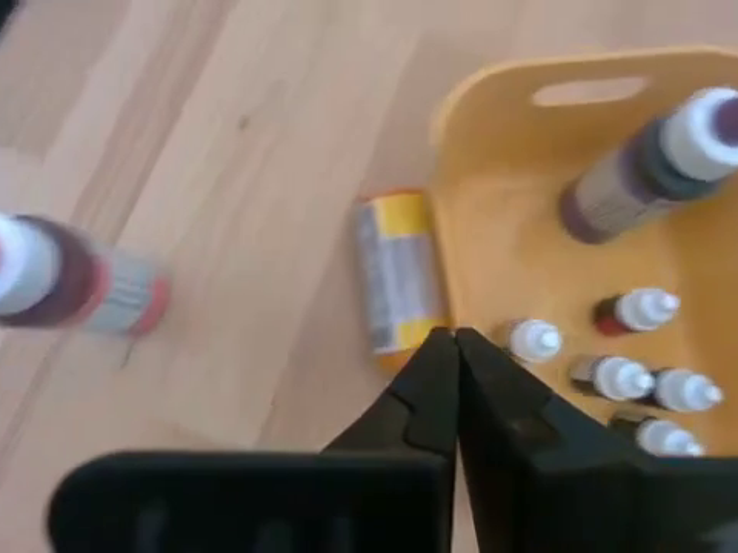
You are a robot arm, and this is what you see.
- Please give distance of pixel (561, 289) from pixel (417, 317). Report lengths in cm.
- 8.1 cm
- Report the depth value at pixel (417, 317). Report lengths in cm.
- 20.5 cm
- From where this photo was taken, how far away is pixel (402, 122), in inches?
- 10.0 in
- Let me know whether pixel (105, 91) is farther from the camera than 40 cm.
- Nope
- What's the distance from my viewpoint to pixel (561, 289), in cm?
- 23.8 cm
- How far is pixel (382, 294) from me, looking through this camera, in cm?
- 21.2 cm
